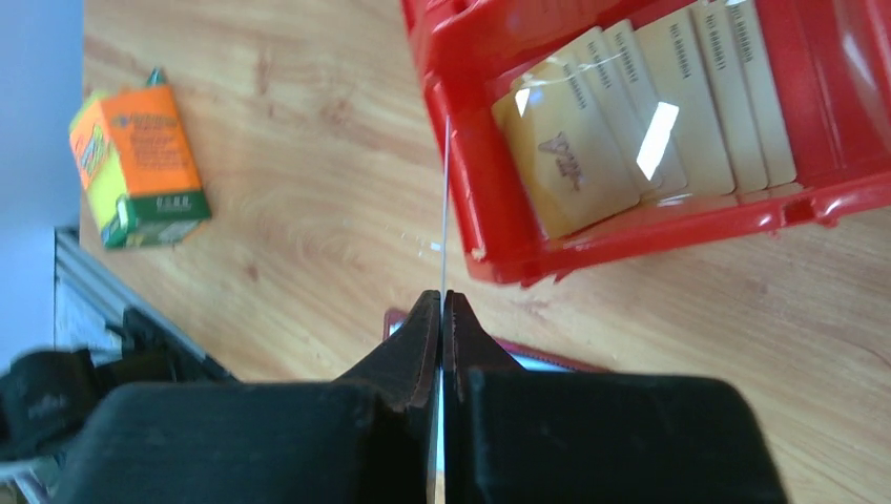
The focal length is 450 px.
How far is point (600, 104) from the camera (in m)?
0.225
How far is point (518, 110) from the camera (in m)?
0.250
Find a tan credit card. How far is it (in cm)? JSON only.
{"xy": [755, 183], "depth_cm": 19.8}
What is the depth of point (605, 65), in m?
0.220
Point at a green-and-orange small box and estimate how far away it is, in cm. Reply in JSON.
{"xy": [140, 179], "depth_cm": 38.2}
